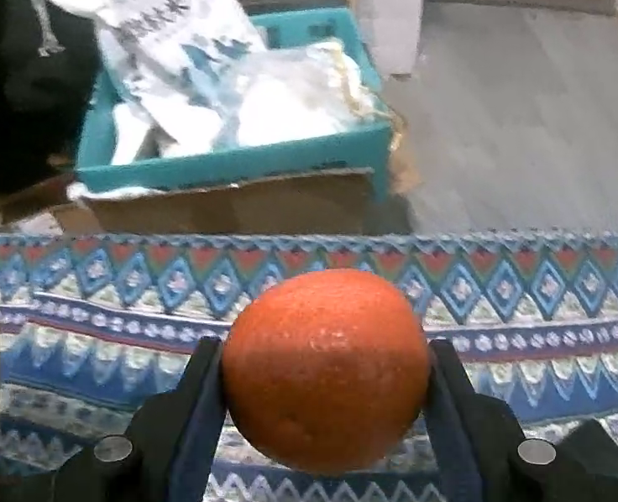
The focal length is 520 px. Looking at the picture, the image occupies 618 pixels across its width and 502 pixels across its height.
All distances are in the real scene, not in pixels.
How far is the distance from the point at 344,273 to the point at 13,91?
0.726 m

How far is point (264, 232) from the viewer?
2.050ft

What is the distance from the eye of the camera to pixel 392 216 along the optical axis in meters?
0.923

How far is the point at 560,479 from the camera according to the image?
2.66 inches

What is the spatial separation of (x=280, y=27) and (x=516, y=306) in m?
0.519

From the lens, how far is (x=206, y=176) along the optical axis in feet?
1.786

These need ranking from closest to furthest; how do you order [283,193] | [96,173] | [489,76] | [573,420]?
[573,420]
[96,173]
[283,193]
[489,76]

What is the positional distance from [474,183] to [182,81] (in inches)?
24.60

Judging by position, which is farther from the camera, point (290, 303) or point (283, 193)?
point (283, 193)

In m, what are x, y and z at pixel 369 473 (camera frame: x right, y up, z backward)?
(0.039, -0.146, -0.318)

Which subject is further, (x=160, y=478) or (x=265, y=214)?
(x=265, y=214)

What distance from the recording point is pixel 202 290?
39.4cm

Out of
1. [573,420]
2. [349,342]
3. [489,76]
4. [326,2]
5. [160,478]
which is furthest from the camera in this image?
[489,76]

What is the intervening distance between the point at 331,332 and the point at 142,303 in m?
0.318

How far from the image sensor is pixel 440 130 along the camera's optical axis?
3.537ft

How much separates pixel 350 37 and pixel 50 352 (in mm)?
531

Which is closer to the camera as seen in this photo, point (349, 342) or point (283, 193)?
point (349, 342)

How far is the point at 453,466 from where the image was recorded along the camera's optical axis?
8.6 cm

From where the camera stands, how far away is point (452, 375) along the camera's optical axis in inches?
3.90

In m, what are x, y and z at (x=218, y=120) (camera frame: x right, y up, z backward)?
(-0.106, 0.151, -0.583)

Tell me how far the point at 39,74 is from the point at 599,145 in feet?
3.654

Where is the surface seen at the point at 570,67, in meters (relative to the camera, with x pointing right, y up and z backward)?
(0.718, 0.498, -1.231)

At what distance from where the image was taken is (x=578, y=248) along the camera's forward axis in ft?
1.249
